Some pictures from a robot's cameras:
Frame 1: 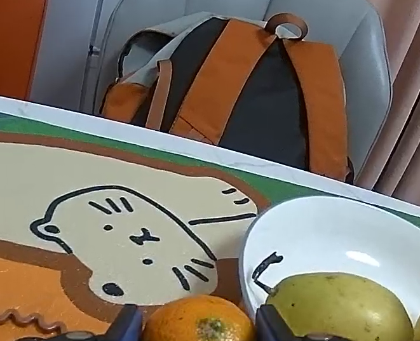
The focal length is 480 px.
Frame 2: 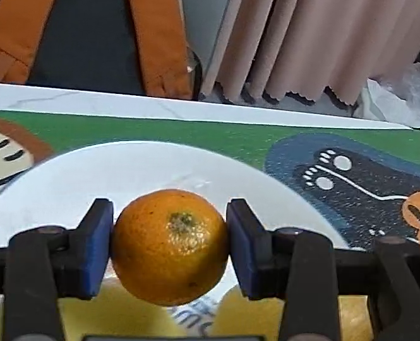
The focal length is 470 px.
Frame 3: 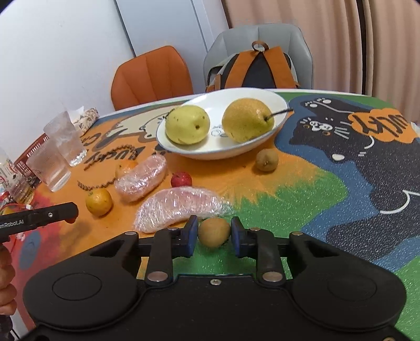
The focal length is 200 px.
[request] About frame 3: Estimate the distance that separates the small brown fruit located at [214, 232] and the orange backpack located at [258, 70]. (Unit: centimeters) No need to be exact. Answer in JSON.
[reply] {"value_cm": 66}
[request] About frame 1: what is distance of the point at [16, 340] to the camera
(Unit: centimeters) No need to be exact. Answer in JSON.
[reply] {"value_cm": 21}
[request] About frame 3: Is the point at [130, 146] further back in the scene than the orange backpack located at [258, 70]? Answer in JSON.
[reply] {"value": false}
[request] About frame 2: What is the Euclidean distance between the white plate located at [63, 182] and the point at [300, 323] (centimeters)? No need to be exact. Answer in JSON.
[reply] {"value_cm": 20}
